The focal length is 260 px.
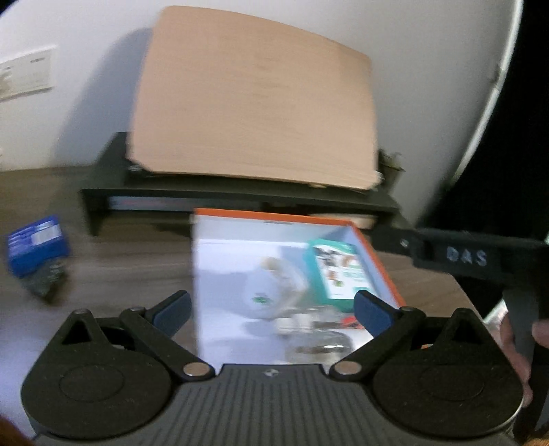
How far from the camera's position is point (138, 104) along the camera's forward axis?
0.270 m

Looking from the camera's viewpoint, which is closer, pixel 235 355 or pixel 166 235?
pixel 235 355

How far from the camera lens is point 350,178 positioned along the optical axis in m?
0.387

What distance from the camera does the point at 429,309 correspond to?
0.345 meters

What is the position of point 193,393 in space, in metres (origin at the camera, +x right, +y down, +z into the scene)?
(-0.019, 0.037, 0.050)

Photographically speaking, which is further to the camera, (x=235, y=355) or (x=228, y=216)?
(x=228, y=216)

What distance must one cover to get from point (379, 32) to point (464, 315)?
1.879 ft

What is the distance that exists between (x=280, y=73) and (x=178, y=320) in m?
0.363

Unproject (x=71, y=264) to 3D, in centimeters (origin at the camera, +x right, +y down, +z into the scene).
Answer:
(-25.0, 3.7, 24.2)

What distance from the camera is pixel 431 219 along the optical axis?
2.553ft

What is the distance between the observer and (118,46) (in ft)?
0.950

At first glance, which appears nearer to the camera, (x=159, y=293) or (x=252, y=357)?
(x=252, y=357)

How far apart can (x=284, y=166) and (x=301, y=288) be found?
0.178m

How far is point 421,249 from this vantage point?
11.8cm

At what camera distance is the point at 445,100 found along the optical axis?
0.528m

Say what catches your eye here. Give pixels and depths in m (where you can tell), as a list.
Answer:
- teal carton (338, 274): 0.305 m
- orange-rimmed white box (373, 257): 0.330 m
- clear bottle (308, 325)
- blue box (35, 245)

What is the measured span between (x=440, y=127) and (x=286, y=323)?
2.350 feet

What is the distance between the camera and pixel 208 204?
1.135 feet
